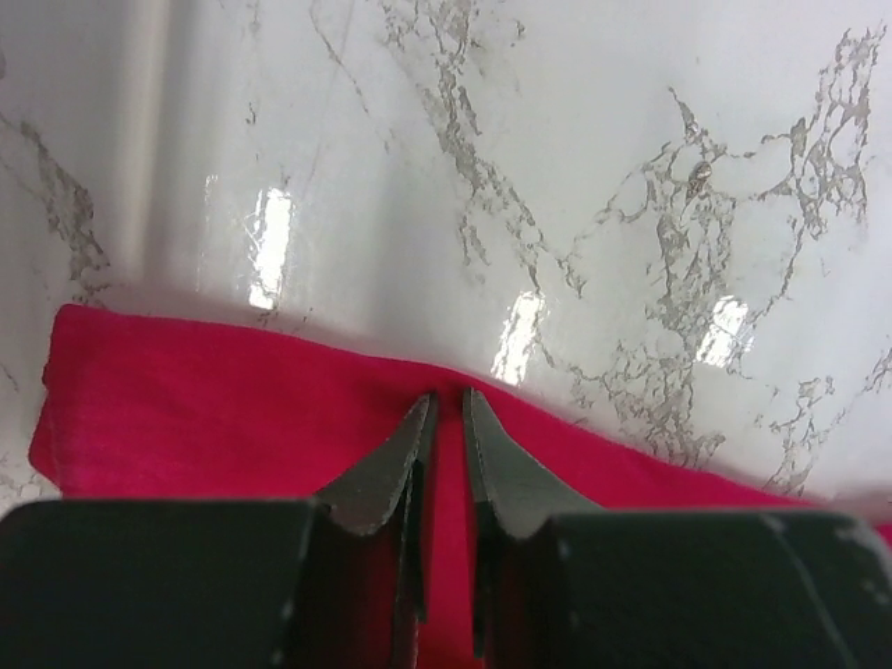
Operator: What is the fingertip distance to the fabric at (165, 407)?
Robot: approx. 2.8 inches
